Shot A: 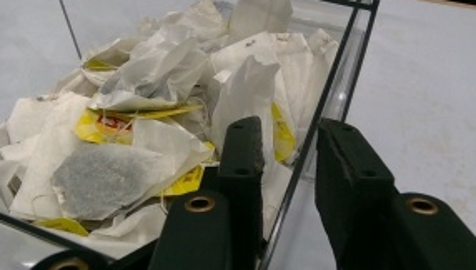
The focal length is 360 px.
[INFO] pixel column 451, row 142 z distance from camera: 23 centimetres
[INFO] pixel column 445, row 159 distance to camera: 22 centimetres
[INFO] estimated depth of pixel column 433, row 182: 21 centimetres
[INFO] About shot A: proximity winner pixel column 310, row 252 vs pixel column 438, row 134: Pixel column 310, row 252
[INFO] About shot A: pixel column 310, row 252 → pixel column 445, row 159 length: 11 centimetres
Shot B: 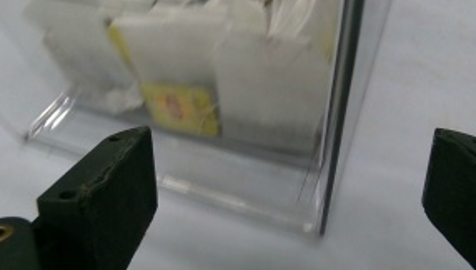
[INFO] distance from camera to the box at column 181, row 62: 13 centimetres
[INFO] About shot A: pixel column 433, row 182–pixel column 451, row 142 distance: 4 centimetres
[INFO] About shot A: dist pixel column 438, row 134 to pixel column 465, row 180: 4 centimetres
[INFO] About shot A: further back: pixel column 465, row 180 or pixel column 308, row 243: Pixel column 465, row 180
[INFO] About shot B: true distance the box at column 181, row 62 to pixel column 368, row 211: 9 centimetres
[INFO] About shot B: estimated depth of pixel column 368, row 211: 14 centimetres
